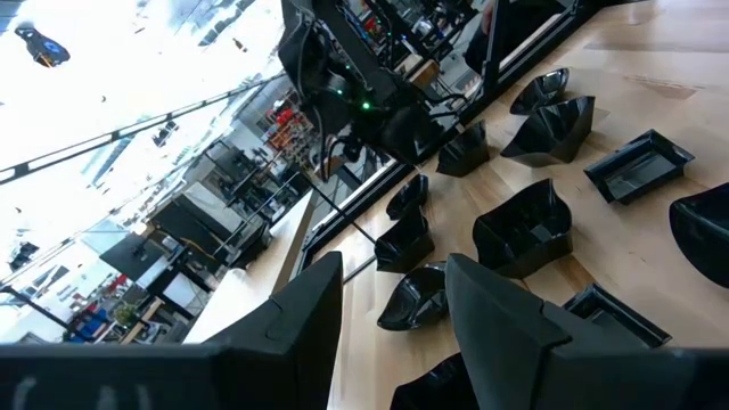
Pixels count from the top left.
**Tell me how far into the scene pixel x=54, y=277 sits, measured from the camera.
A) 9.3 m
B) 2.2 m
C) 5.8 m
D) 3.6 m**
D) 3.6 m

**If I'm looking through this camera, how far away is pixel x=81, y=62?
A) 10.2 m
B) 6.3 m
C) 2.4 m
D) 3.8 m**
D) 3.8 m

**Would pixel x=79, y=306 be farther from the viewpoint than pixel x=359, y=368?
A) Yes
B) No**
A) Yes

**How far is pixel x=507, y=160 from where the picture was taken?
A) 0.5 m
B) 1.1 m
C) 0.2 m
D) 0.1 m**
A) 0.5 m

**Pixel x=91, y=228 — depth?
A) 5.8 m
B) 4.0 m
C) 8.3 m**
B) 4.0 m

**Need depth of pixel x=64, y=149 from the camera.
A) 13.5 m
B) 24.8 m
C) 4.0 m
D) 7.3 m**
C) 4.0 m

**I need the actual distance from pixel x=359, y=368 to pixel x=64, y=149, not the on-screen one.
A) 4.9 m
B) 8.5 m**
A) 4.9 m

